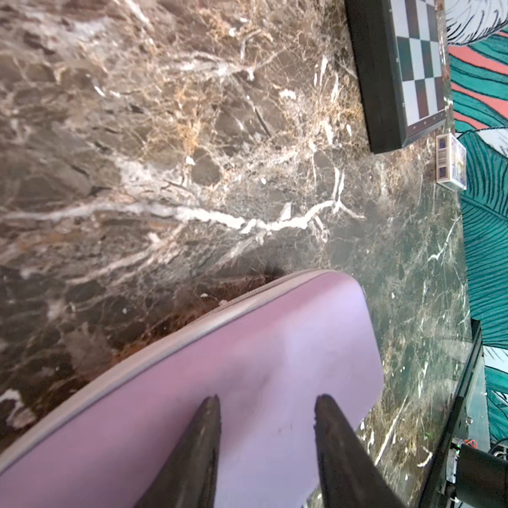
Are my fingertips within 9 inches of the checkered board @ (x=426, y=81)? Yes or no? no
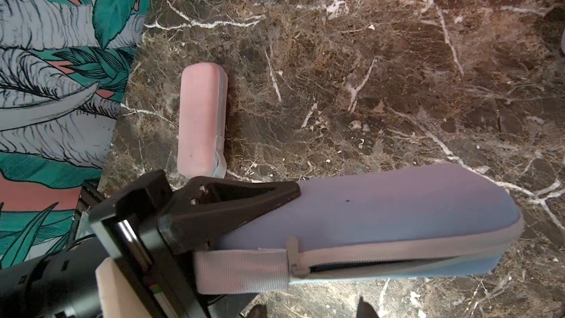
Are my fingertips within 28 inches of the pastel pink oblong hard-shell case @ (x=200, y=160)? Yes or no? yes
